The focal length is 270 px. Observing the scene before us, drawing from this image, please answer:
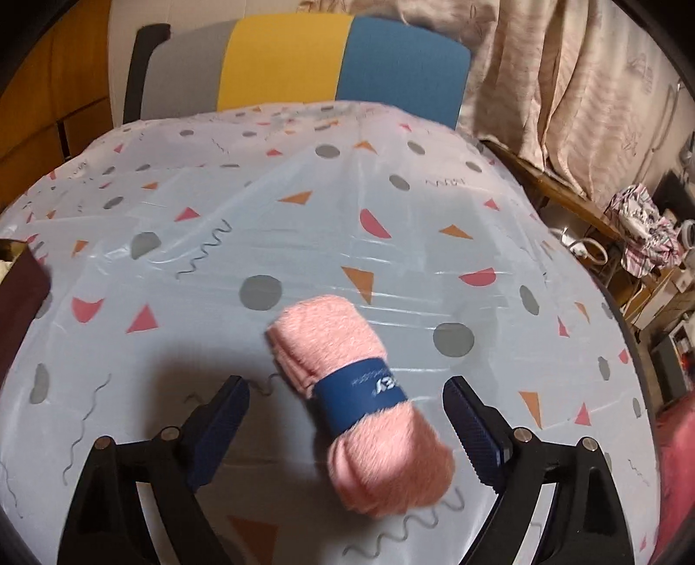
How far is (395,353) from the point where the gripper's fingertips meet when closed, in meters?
0.051

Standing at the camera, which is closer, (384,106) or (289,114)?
(384,106)

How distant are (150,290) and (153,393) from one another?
0.084 m

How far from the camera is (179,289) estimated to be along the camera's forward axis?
0.172 m

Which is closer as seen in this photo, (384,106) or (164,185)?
(164,185)

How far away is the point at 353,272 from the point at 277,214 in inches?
3.74

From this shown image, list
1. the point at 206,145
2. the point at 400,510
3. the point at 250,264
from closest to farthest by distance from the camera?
the point at 400,510, the point at 250,264, the point at 206,145

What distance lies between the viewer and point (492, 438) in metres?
0.068

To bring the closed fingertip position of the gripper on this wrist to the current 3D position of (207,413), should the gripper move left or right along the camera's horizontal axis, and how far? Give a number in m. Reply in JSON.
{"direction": "left", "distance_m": 0.049}

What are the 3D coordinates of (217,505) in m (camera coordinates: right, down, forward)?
(-0.064, 0.102, 0.094)

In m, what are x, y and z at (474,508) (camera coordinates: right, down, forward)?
(0.075, 0.119, 0.106)

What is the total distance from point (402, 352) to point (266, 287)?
10.4 centimetres

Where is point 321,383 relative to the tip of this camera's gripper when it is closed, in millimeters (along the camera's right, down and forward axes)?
(-12, 2, -7)

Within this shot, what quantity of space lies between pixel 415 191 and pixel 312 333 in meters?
0.237

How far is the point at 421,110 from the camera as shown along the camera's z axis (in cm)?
61.7

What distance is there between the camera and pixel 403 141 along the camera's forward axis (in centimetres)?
34.5

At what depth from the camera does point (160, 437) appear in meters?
0.063

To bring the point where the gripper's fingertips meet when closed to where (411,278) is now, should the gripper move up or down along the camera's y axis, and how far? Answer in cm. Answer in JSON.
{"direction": "up", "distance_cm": 5.6}

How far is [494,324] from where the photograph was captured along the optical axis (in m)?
0.192

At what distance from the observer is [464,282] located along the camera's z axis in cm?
21.6

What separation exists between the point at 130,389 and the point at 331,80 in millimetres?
834

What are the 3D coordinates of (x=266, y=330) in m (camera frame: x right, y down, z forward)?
(-0.050, 0.017, 0.165)

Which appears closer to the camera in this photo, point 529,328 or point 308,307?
point 308,307

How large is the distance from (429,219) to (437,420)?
204mm

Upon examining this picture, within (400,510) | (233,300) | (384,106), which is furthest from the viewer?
(384,106)

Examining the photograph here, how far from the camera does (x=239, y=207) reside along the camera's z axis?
0.225 meters

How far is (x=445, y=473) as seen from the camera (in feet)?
0.314
